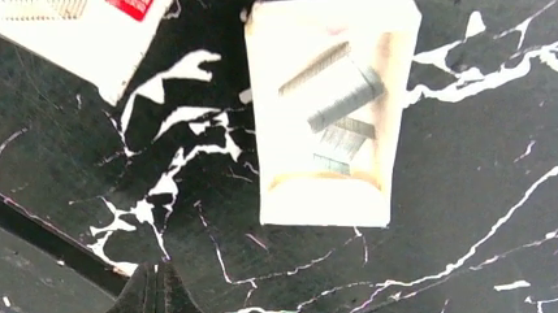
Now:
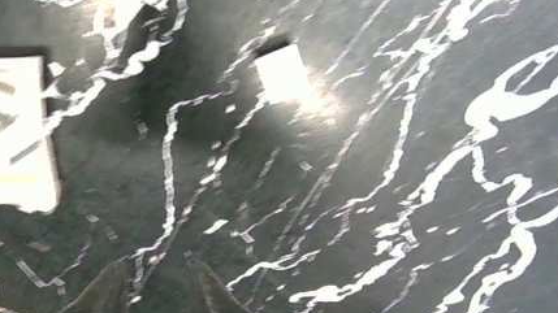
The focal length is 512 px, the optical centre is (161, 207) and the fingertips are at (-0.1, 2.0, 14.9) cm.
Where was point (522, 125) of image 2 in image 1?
out of view
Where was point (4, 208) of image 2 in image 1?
[241, 187]
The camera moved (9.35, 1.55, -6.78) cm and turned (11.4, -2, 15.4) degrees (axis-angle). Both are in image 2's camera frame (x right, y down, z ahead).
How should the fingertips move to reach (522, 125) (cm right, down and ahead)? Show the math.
In image 1: out of view, so can't triangulate
Depth ≈ 17.8 cm
Right of the camera ≈ 12.7 cm
Down from the camera ≈ -2.9 cm
From the fingertips = (right, down, depth) − fingertips = (12.7, -2.9, 17.8) − (-0.1, 2.0, 14.9) = (12.8, -4.9, 2.9) cm
Between the fingers? no
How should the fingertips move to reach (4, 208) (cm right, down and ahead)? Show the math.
In image 1: (241, 187)
Lens distortion: small
With the camera's turn undone = (241, 187) rotated by (-11.4, 2, -15.4) degrees = (265, 265)
Disparity in x = 265 − 4 = 261 px
Pixels from centre = 265 − 161 = 104 px
Depth = (focal length × move right − pixels from centre × move ahead) / disparity = (512 × 9.35 − 104 × (-6.78)) / 261 = (4787.2 − (-705.12)) / 261 = 5492.32 / 261 = 21.0 cm
Right of the camera = (x − centre x) × depth / focal length = (4 − 161) × 21.0 / 512 = -6.4 cm
Down from the camera = (y − centre y) × depth / focal length = (208 − 207) × 21.0 / 512 = 0.0 cm
From the fingertips = (right, down, depth) − fingertips = (-6.4, 0.0, 21.0) − (-0.1, 2.0, 14.9) = (-6.3, -2.0, 6.1) cm
Between the fingers? no
